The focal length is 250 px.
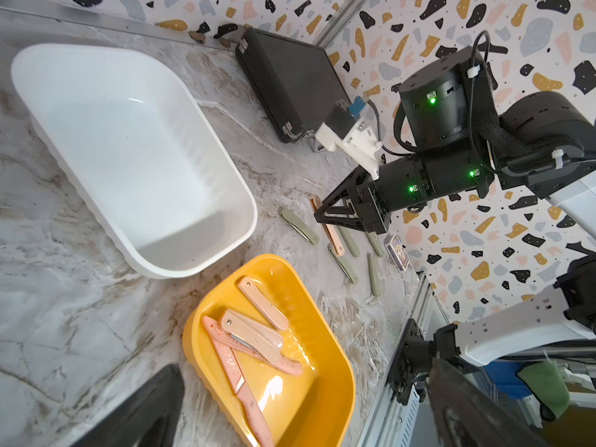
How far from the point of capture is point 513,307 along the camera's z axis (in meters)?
0.42

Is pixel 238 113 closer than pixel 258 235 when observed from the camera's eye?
No

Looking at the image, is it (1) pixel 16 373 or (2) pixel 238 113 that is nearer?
(1) pixel 16 373

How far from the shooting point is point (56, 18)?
0.33 meters

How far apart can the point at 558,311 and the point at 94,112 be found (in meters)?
0.67

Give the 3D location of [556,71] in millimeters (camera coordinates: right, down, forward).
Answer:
(539, -296, 517)

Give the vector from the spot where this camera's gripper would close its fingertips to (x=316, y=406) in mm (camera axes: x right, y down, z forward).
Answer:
(24, 194, 259)

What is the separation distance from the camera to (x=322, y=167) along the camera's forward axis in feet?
1.99

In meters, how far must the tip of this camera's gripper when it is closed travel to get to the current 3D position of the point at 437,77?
0.24

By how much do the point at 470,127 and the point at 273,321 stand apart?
315mm

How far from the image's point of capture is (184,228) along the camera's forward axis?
0.33 metres

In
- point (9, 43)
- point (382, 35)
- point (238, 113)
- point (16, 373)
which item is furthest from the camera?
point (382, 35)

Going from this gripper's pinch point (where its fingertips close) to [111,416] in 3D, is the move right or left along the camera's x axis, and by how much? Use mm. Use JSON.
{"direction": "left", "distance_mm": 56}

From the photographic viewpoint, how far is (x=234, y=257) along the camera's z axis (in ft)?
1.21

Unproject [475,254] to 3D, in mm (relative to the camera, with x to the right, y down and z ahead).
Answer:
(511, 85, 702)

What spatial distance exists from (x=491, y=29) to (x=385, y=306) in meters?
0.62

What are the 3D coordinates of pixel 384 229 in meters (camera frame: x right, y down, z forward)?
(0.104, 0.008, 0.298)

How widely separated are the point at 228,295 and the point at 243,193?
0.427 feet

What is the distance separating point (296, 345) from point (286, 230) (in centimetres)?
18.0

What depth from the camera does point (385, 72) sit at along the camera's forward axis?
686 mm

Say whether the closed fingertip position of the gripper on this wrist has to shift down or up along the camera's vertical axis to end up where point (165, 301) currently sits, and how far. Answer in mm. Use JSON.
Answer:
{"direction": "down", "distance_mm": 31}

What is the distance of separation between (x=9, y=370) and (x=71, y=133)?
0.715ft

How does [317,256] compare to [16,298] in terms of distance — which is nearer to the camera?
[16,298]

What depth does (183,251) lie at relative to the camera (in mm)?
320

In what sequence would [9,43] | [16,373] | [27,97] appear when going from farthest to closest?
[9,43] → [27,97] → [16,373]

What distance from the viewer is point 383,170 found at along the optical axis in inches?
12.03

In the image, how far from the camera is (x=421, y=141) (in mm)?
256
